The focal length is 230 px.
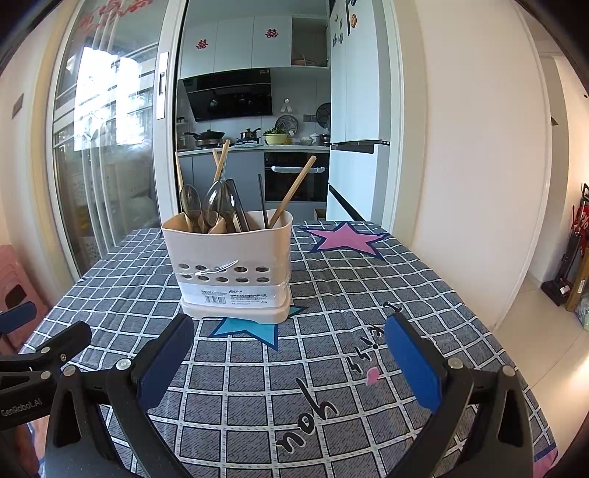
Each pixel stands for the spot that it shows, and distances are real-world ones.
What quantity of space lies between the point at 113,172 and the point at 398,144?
0.898 metres

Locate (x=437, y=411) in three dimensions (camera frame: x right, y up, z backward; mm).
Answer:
(44, -47, -43)

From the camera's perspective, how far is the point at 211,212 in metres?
0.292

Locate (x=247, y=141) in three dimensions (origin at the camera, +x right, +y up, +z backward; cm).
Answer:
(-40.6, 109.3, -204.0)

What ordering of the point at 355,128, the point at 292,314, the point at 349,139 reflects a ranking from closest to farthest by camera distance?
the point at 292,314 < the point at 355,128 < the point at 349,139

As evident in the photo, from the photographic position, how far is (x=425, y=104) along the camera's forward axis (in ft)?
1.314

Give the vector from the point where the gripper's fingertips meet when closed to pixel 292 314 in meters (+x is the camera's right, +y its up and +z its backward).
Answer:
(0.005, -0.051, -0.175)

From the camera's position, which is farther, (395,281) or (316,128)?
(316,128)

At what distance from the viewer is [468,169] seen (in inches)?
13.00

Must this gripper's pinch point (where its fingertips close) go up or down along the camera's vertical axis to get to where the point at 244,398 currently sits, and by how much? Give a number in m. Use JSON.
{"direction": "down", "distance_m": 0.108}

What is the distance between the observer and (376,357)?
0.745ft

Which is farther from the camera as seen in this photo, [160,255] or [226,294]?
[160,255]

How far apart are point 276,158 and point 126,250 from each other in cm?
163.7

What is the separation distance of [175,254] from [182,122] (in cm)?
252.4

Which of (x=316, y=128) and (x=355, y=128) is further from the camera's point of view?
(x=316, y=128)

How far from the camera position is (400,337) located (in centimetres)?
8.8

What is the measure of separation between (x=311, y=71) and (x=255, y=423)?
2.483 meters

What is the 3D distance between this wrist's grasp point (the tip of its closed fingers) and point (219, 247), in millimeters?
138

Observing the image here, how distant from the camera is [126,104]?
452 millimetres

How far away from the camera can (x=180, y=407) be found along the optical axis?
6.46 inches

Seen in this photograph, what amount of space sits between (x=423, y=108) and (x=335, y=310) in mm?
529

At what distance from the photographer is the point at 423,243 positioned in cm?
52.7

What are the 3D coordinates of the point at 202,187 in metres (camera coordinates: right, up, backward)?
(-0.798, 0.598, -1.956)

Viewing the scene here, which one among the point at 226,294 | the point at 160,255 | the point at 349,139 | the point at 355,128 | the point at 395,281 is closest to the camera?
the point at 226,294

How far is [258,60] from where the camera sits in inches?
60.81

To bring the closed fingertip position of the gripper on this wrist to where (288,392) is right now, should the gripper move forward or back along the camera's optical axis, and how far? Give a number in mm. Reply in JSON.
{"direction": "forward", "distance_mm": 65}

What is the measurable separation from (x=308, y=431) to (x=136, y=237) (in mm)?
652
